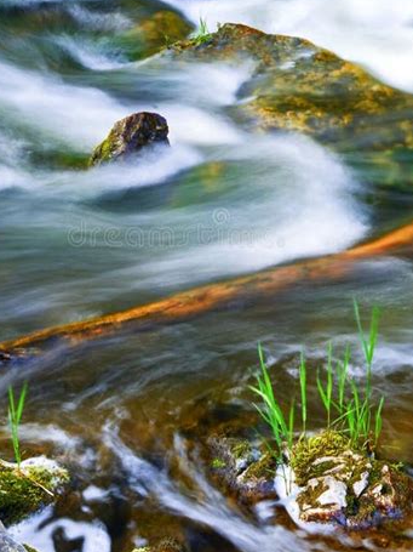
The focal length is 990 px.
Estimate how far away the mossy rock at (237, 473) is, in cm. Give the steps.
Edge pixels: (210, 466), (276, 466)
True size: about 23.4 cm
Apparent size = 276 - 210 = 66 px
Distance from the camera = focal length * true size / apparent size = 990 * 23.4 / 66 = 351.0 cm
